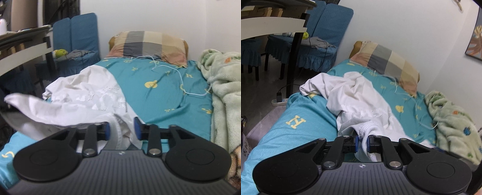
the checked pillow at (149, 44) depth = 91.3 centimetres.
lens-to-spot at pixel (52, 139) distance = 6.5 centimetres.
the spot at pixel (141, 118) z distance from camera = 30.6 centimetres.
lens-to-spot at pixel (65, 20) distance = 109.7 centimetres.
